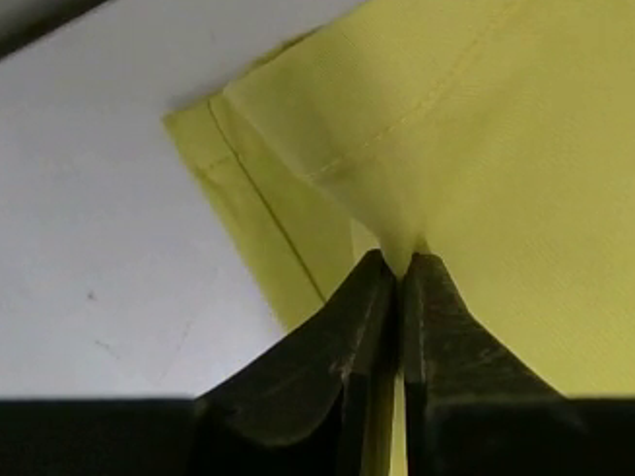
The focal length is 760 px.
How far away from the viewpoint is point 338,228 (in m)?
0.232

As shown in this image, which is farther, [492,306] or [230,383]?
[492,306]

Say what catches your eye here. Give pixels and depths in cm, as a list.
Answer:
- cloth (581, 94): 21.2 cm

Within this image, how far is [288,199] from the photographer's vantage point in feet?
0.762

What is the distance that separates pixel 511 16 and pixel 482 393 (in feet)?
0.511

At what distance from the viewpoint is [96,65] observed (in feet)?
0.760

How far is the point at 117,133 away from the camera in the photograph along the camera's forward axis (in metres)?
0.236

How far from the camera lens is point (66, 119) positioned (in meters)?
0.237

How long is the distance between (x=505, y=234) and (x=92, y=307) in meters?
0.131

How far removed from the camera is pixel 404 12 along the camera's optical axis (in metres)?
0.208

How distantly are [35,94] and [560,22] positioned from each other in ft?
0.510

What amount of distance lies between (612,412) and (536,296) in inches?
7.94

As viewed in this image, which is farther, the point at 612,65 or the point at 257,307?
the point at 257,307

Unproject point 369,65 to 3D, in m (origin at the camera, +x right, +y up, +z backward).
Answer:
(0.015, 0.049, -0.211)

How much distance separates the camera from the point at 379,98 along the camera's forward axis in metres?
0.213

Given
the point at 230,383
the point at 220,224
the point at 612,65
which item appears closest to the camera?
the point at 230,383

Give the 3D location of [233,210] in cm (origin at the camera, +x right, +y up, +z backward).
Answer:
(-2.5, 0.9, -23.7)

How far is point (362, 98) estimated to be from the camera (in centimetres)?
21.4
